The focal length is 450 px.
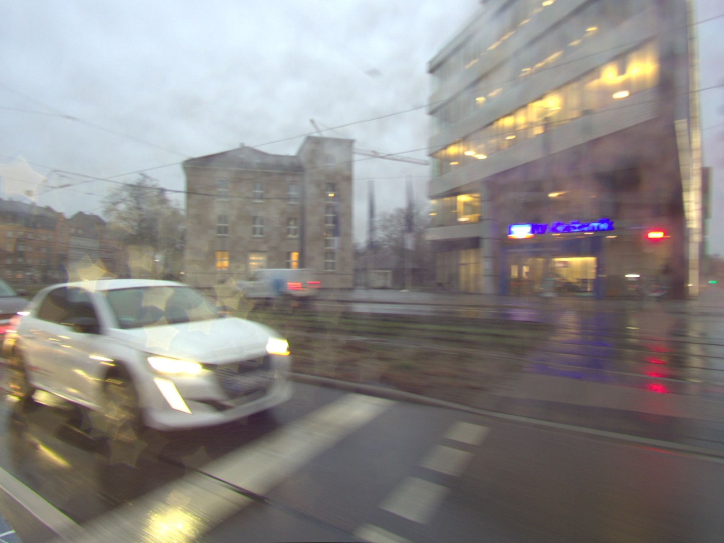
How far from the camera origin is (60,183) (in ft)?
68.1

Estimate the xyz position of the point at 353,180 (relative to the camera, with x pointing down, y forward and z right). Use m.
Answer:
(-9.32, 47.73, -1.00)

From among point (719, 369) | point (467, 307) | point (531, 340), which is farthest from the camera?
point (467, 307)

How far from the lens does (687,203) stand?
2669cm

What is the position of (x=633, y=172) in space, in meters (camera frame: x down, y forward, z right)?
(-6.31, 31.02, 17.65)

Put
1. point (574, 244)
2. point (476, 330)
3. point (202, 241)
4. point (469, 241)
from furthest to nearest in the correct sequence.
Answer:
point (202, 241)
point (469, 241)
point (574, 244)
point (476, 330)

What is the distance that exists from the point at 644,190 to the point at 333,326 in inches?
1206

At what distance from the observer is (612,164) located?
29.3m

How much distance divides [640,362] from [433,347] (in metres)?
3.41

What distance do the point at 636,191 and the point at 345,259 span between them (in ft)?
83.8

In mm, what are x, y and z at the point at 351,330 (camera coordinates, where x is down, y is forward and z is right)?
(1518, 11970, -295)

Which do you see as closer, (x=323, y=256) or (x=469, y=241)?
(x=469, y=241)

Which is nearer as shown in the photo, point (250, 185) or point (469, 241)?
point (469, 241)

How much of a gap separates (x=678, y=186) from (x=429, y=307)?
16.2 metres

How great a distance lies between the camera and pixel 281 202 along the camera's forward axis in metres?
46.9

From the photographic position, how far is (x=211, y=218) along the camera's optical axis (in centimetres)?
4463

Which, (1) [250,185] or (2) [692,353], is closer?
(2) [692,353]

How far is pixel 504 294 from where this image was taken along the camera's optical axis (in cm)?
3291

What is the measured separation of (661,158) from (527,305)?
48.2 feet

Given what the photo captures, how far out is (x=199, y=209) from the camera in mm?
44281

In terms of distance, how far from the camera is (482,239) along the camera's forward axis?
3448 cm

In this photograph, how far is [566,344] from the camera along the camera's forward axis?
32.2 ft

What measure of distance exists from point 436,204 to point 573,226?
11.4m
